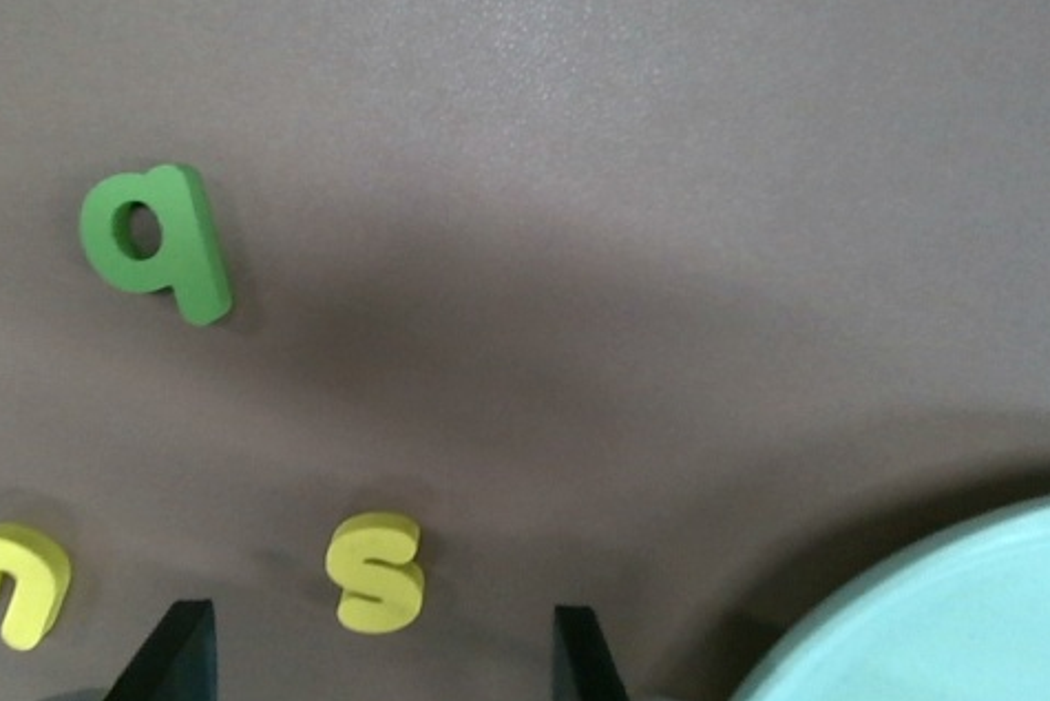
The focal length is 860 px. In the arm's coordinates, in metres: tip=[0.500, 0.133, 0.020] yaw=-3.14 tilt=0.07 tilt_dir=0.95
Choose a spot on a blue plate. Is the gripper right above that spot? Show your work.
Blue plate: at (982, 662)
Where the gripper would land: (397, 598)
Gap right in the picture ~ 0.127 m
Gap up in the picture ~ -0.016 m
Picture right, in the arm's axes = (cos(yaw), sin(yaw)) = (cos(-3.14), sin(-3.14)) = (-1.000, -0.002)
Picture up, in the arm's axes = (-sin(yaw), cos(yaw)) = (0.002, -1.000)
Move = gap right * picture right + gap up * picture up = 0.127 * (-1.000, -0.002) + (-0.016) * (0.002, -1.000) = (-0.127, 0.016) m
Goal = tip + move = (0.500, 0.133) + (-0.127, 0.016) = (0.373, 0.149) m
Distance to move = sqrt((-0.127)**2 + 0.016**2) = 0.128 m
Lined up (within 0.02 m)? 0.128 >= 0.02, so no
